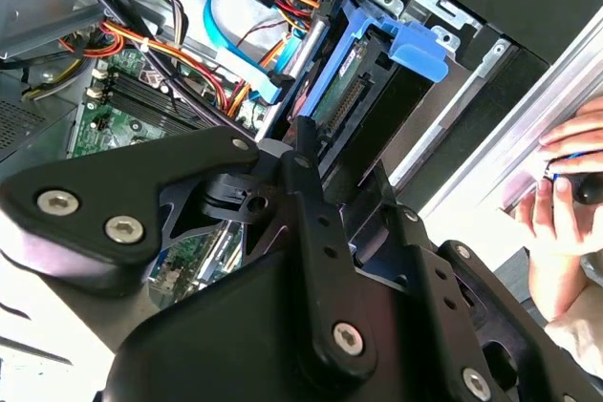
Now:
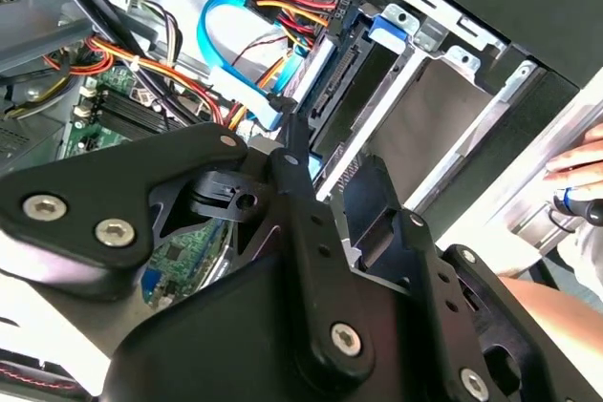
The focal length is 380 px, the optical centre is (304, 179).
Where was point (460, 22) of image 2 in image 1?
[439, 3]
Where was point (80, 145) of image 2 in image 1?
[92, 125]
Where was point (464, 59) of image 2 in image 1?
[446, 38]
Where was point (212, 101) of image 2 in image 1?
[217, 83]
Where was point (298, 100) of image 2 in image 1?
[295, 77]
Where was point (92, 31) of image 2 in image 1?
[103, 16]
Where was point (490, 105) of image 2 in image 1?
[469, 80]
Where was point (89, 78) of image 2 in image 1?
[100, 61]
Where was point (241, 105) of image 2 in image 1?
[243, 85]
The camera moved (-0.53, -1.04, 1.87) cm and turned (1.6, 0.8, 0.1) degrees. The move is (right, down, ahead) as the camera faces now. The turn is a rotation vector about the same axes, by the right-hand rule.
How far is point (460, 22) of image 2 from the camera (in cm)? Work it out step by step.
Same point in image 1: (439, 3)
Lens distortion: small
Without the rotation = (439, 3) rotated by (-1.6, -0.8, -0.1) degrees = (431, 16)
Parallax in x = 431 − 460 = -29 px
Pixels from centre = 431 − 304 = 127 px
Depth = (focal length × move right − pixels from centre × move ahead) / parallax = (380 × (-0.53) − 127 × 1.87) / (-29) = (-201.4 − 237.49) / (-29) = -438.89 / (-29) = 15.1 cm
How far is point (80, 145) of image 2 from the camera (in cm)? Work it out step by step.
Same point in image 1: (92, 125)
Lens distortion: small
Without the rotation = (92, 125) rotated by (-1.6, -0.8, -0.1) degrees = (86, 136)
Parallax in y = 136 − 145 = -9 px, too small to triangulate
Depth ≈ 33.9 cm
